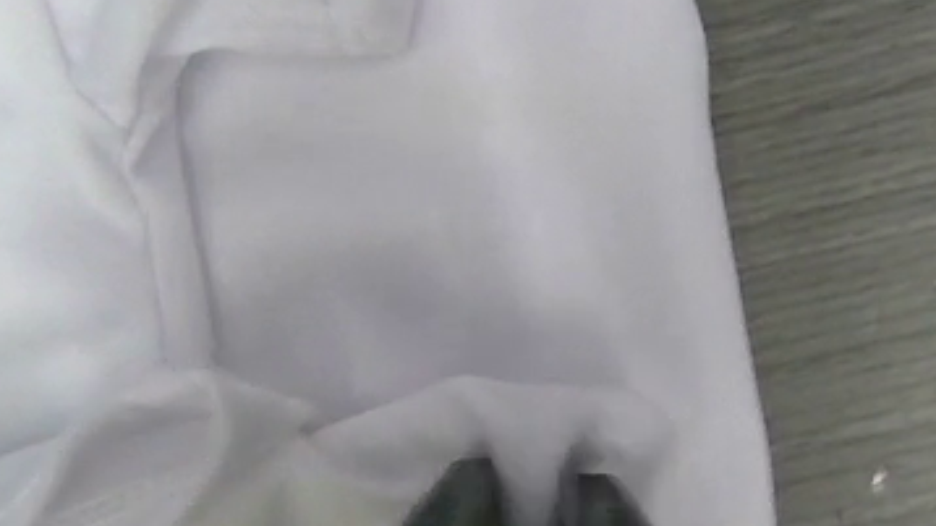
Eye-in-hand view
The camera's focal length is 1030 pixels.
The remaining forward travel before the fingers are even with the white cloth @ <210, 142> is 6 cm.
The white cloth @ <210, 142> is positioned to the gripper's left.
